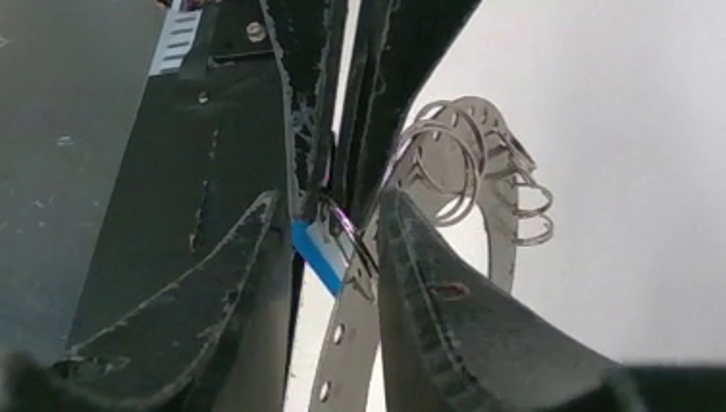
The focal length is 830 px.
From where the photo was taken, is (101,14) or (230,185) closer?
(230,185)

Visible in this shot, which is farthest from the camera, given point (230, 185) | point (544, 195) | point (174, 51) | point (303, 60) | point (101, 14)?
point (101, 14)

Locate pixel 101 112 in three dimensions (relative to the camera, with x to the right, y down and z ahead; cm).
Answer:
(-17.8, -6.4, 55.6)

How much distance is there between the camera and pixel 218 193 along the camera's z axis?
1.604 feet

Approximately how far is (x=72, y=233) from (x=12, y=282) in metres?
0.04

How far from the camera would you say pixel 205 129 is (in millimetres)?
516

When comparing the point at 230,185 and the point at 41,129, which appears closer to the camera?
the point at 230,185

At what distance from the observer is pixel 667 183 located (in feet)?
1.35

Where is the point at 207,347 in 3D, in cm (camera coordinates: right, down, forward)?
(-1.5, 1.3, 8.1)

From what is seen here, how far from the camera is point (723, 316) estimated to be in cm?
37.3

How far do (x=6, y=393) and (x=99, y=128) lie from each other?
54.4cm

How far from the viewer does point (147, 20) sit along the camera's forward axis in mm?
589

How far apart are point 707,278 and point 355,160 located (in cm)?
28.3

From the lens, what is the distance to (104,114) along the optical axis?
55.2 centimetres

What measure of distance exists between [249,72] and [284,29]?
412 millimetres

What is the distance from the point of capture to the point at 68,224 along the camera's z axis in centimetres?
51.4

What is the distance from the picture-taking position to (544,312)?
1.307 feet
